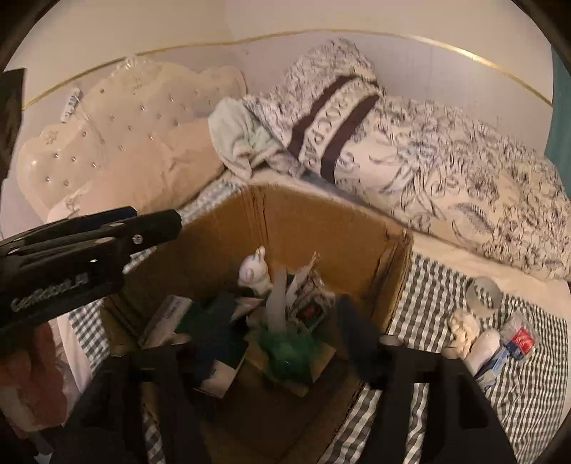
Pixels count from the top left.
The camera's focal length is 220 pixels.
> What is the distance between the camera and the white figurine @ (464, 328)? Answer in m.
0.235 m
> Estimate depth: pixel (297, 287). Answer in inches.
10.1 in
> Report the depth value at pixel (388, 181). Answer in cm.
40.5 cm
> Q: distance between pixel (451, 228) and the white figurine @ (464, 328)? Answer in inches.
8.9 in
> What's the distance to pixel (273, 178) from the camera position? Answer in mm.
634 mm
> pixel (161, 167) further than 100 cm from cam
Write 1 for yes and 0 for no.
0
